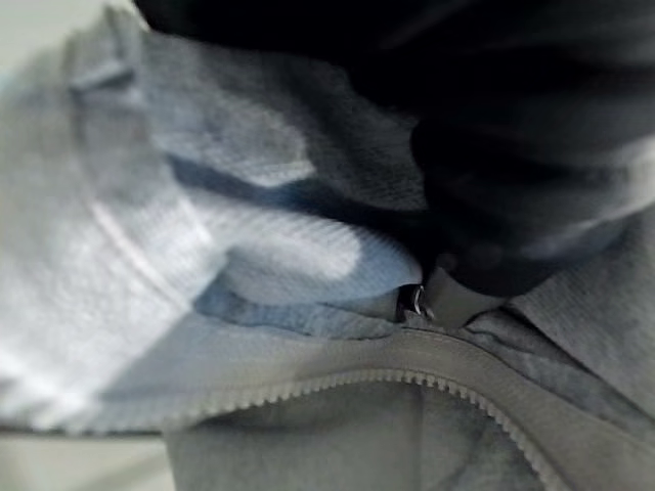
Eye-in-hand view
Say whether pixel (418, 351) is located less than 4 cm from the camera that shot this. -> No
Work out how far pixel (381, 391) is from the camera's viewpoint. Answer in centimeters. -> 11.6
distance camera pixel (267, 287)
Answer in centimeters. -> 7.7
depth from camera for pixel (521, 29)
Answer in centimeters. -> 4.4
How far is pixel (123, 319) from where the picture was taken? Answer in centimeters. -> 6.2
What distance separates pixel (132, 130) from the camera? Answer in centimeters. -> 6.0
